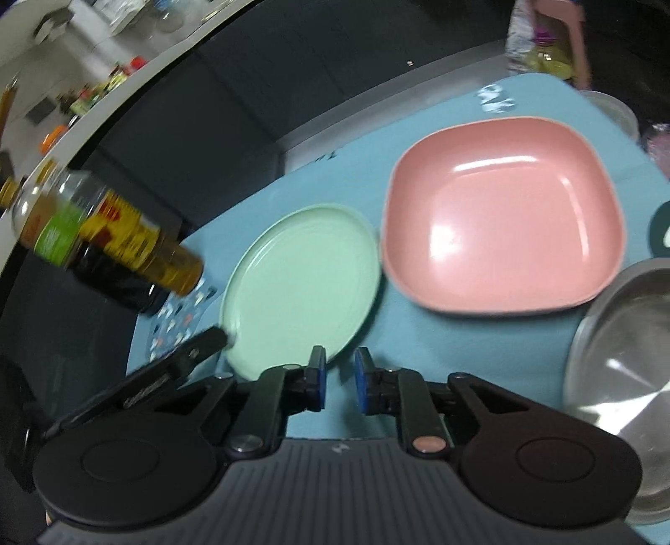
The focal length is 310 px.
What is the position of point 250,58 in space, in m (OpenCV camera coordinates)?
(-0.355, -0.890, 0.993)

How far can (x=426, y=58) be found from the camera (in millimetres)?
1043

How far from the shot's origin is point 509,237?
0.16 metres

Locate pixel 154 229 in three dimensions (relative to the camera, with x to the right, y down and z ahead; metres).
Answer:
(-0.189, -0.050, 0.278)

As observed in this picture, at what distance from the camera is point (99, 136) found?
46.9 cm

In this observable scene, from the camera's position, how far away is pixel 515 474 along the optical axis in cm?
4.2

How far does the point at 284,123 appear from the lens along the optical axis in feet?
4.18

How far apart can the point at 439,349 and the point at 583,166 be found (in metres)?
0.14

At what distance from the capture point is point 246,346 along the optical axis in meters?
0.20

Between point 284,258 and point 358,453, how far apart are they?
19.0 cm

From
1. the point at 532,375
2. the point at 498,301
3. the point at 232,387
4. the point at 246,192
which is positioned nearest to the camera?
the point at 232,387

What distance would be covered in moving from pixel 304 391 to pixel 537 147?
19.6 cm

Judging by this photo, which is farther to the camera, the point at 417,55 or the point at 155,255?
the point at 417,55

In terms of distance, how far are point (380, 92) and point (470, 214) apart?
1266 millimetres

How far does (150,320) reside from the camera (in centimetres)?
34.5

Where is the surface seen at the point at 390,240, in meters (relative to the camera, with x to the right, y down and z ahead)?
(0.032, -0.023, 0.186)

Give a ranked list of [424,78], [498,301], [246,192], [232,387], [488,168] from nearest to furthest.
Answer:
[232,387] → [498,301] → [488,168] → [246,192] → [424,78]

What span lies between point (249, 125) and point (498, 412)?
1.34 metres

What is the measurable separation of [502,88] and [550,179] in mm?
141

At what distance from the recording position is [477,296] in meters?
0.16

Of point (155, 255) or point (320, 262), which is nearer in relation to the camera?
point (320, 262)

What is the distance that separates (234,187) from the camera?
36.11 inches

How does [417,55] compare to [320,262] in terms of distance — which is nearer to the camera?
[320,262]
